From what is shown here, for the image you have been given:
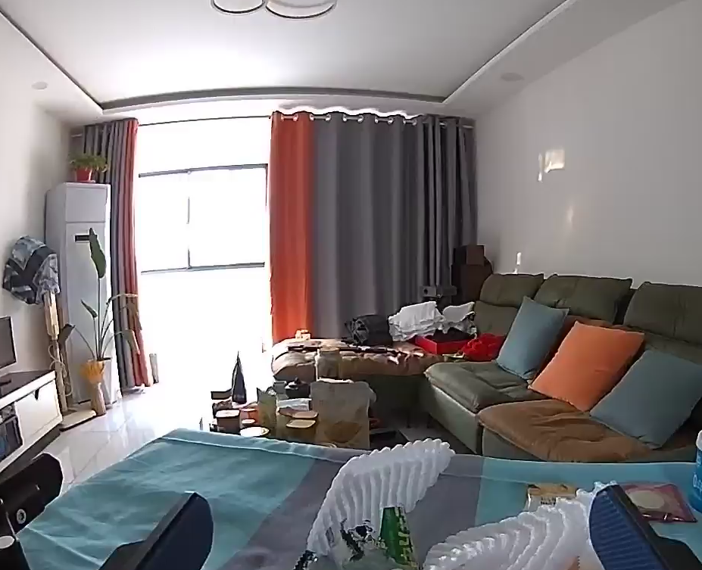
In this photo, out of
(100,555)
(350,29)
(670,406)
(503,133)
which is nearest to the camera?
(100,555)

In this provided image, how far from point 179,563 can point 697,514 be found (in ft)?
1.276

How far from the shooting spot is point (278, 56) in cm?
276.8

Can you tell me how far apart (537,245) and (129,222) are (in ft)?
9.980

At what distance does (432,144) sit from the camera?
3.767 metres

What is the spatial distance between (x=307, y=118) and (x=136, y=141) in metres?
1.427

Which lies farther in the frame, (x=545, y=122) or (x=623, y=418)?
(x=545, y=122)

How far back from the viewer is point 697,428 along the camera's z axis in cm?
112.1

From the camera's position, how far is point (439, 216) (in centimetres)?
378.6

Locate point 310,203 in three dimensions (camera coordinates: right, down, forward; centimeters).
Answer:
(-32.3, -65.5, 368.1)

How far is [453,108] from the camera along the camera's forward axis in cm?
360.4

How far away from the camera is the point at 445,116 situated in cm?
376.8

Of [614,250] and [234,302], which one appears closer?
[614,250]

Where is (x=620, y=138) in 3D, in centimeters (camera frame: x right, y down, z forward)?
(131.2, -79.8, 199.3)

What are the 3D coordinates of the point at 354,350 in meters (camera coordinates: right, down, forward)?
(0.016, 0.371, 2.621)

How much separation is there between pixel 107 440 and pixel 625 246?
3.028 m

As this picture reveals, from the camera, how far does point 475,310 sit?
3006 mm

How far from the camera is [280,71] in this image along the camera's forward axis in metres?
3.013

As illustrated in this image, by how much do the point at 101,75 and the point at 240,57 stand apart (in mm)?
983

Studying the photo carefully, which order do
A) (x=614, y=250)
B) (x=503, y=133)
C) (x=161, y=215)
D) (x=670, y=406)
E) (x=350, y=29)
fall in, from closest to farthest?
(x=670, y=406) → (x=614, y=250) → (x=350, y=29) → (x=503, y=133) → (x=161, y=215)

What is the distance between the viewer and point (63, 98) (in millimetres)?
2789

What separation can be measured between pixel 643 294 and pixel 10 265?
11.722ft

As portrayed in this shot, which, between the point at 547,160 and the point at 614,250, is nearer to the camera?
the point at 614,250
